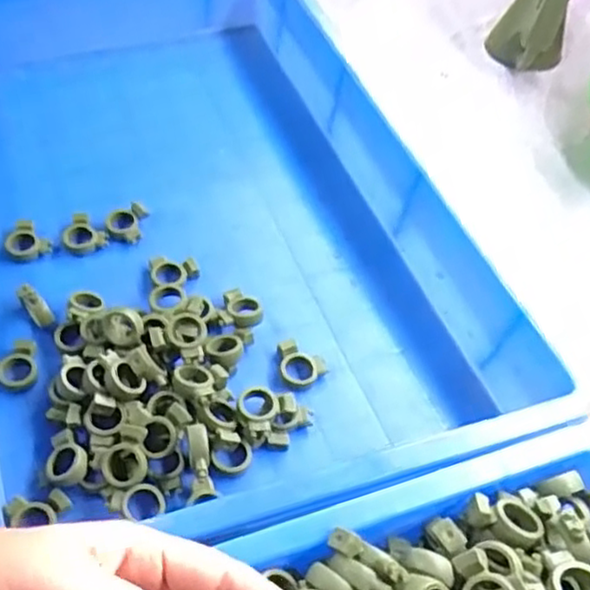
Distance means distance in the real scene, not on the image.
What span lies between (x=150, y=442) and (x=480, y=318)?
24.2 cm

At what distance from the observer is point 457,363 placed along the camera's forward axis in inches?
20.49

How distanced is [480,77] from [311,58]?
0.20m

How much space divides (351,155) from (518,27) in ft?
0.78

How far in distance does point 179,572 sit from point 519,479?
8.20 inches

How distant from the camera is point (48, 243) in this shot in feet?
1.74

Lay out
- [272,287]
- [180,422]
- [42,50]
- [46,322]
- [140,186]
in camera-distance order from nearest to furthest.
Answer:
1. [180,422]
2. [46,322]
3. [272,287]
4. [140,186]
5. [42,50]

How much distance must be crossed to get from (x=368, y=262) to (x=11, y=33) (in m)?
0.41

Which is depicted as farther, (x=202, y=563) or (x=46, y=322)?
(x=46, y=322)

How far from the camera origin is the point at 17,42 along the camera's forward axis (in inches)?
25.69

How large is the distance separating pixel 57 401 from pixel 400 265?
0.951 feet

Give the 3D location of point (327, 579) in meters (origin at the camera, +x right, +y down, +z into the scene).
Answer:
(0.015, 0.139, 0.328)

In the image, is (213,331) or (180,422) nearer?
(180,422)

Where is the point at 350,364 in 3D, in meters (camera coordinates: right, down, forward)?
(0.039, 0.052, 0.506)

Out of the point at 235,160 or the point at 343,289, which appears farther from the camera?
the point at 235,160

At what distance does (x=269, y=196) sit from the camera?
1.938 feet

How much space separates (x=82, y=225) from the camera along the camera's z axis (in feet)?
1.75

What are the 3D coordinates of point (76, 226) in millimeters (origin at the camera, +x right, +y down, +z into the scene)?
(-175, -55, 536)

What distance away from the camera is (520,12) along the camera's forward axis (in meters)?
0.72

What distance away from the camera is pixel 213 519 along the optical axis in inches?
13.34

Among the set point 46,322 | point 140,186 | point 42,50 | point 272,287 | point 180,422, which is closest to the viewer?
point 180,422

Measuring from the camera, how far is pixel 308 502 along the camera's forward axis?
353mm

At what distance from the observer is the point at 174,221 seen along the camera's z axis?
571 mm
